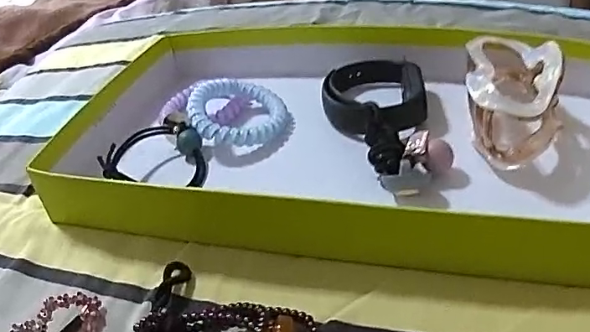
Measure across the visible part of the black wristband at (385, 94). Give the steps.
Actual size ≈ 5.1 cm
Opposite edges: (323, 103), (425, 90)
Apparent size = √((425 − 323)² + (103 − 90)²) = 103 px
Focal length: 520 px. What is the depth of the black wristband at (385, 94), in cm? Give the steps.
Distance from the camera = focal length × actual size ÷ apparent size = 520 × 5.1 ÷ 103 = 25.7 cm
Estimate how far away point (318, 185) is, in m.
0.23
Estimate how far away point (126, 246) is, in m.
0.22
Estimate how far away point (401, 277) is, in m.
0.19
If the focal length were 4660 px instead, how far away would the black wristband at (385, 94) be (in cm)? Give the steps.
Distance from the camera = focal length × actual size ÷ apparent size = 4660 × 5.1 ÷ 103 = 230.7 cm
